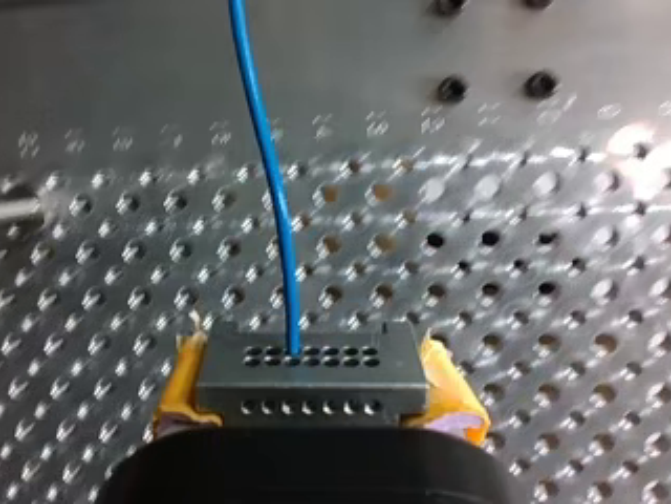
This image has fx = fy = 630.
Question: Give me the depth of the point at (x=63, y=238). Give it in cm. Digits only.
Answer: 25.5

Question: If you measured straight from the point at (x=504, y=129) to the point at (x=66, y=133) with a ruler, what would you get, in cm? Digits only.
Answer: 16.8

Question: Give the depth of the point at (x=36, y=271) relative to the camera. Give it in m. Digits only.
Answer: 0.259

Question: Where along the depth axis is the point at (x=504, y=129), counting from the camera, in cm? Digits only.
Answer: 23.1

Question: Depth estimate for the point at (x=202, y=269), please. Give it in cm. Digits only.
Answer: 25.1

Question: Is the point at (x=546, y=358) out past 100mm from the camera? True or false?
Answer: True.

